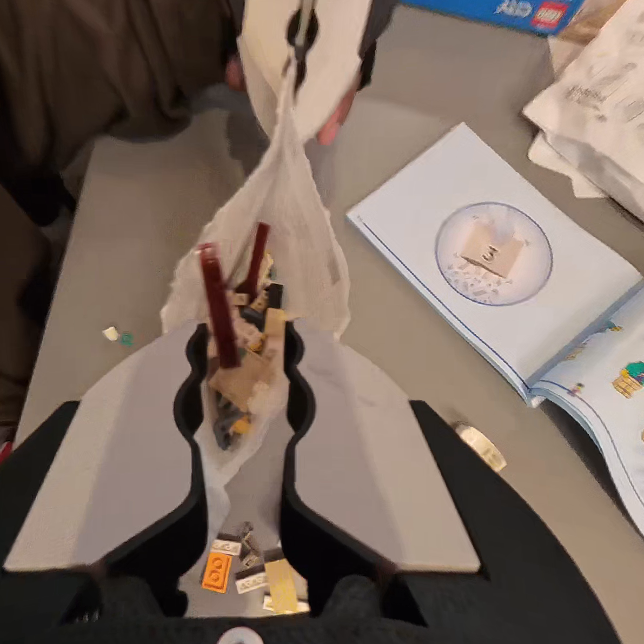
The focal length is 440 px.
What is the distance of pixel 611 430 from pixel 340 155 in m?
0.271

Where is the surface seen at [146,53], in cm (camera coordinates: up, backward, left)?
(18.7, -30.5, 12.6)

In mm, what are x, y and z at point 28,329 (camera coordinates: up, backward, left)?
(-6, -323, 243)

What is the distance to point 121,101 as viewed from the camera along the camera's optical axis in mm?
324

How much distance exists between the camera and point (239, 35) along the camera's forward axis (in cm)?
21.9

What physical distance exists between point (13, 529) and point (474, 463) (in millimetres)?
79

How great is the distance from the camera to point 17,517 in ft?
0.197

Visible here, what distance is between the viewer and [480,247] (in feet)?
1.188

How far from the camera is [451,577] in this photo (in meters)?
0.063

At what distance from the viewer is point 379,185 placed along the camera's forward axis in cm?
37.2

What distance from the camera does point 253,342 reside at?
19.4 centimetres

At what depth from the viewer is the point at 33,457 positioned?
0.232 feet

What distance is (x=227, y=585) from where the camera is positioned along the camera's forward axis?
0.275 metres

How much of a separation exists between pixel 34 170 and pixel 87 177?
0.055 m

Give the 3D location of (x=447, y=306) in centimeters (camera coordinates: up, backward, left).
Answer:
(0.9, -34.5, -8.8)
